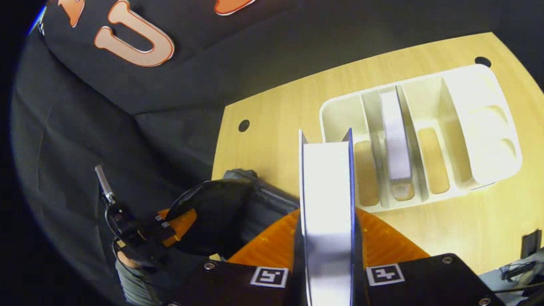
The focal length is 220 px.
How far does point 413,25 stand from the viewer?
39.8 centimetres

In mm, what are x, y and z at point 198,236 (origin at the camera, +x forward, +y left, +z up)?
(479, 195, -239)

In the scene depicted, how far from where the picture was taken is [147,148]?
1.06 m

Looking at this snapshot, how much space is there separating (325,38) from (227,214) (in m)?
0.61

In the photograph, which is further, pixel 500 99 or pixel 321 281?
pixel 500 99

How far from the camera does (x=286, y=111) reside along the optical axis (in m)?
0.72

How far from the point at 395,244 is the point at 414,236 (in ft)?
1.27

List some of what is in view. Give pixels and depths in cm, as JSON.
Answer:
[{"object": "bookshelf", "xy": [485, 134], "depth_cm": 21.2}, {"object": "schoolbag", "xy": [246, 193], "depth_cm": 56.4}]

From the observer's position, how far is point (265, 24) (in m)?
0.47

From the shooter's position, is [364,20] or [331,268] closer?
[331,268]

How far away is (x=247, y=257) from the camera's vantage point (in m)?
0.10

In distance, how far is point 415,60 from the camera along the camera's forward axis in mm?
482

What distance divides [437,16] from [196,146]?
4.003ft

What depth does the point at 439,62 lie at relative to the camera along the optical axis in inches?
16.85

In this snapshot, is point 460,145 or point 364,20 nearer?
point 460,145

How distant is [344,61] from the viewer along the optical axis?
2.000 feet

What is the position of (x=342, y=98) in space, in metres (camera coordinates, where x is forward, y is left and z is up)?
(0.375, -0.131, 0.117)

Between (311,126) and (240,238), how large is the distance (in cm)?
43.9
